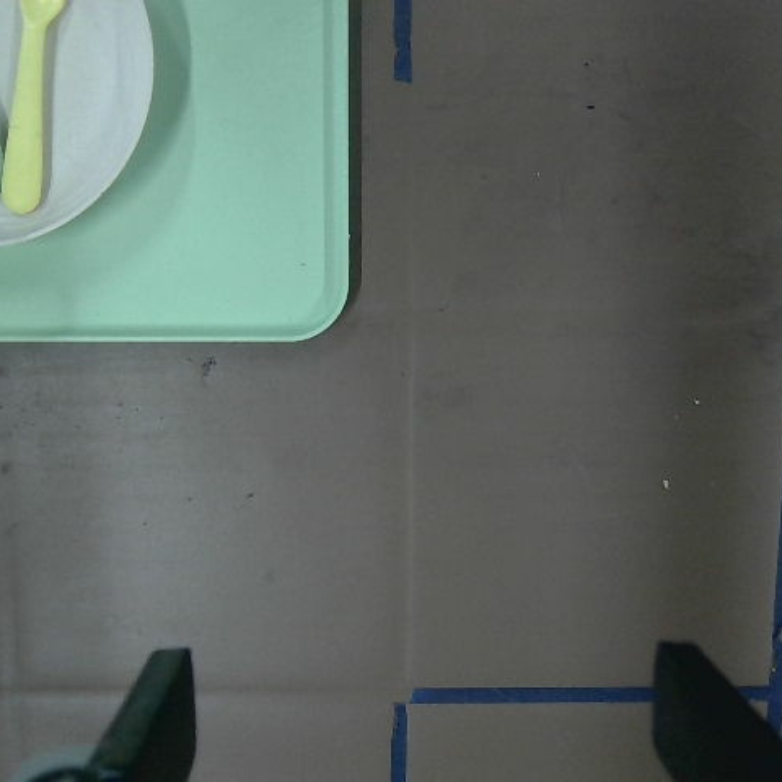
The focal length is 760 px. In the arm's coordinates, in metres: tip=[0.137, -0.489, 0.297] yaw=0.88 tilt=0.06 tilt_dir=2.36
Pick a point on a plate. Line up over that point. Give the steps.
Plate: pixel (101, 44)
Going straight down, the gripper lands at: (385, 469)
Error right in the picture ≈ -0.155 m
Error up in the picture ≈ 0.246 m
Picture right, in the arm's axes = (cos(yaw), sin(yaw)) = (cos(0.88), sin(0.88)) = (0.637, 0.771)
Picture up, in the arm's axes = (-sin(yaw), cos(yaw)) = (-0.771, 0.637)
Move = error right × picture right + error up × picture up = -0.155 × (0.637, 0.771) + 0.246 × (-0.771, 0.637) = (-0.288, 0.037) m
Goal = tip + move = (0.137, -0.489) + (-0.288, 0.037) = (-0.151, -0.452) m
Length of the move = √((-0.288)² + 0.037²) = 0.290 m
Lined up before the move (within 0.02 m)? 0.290 ≥ 0.02, so no
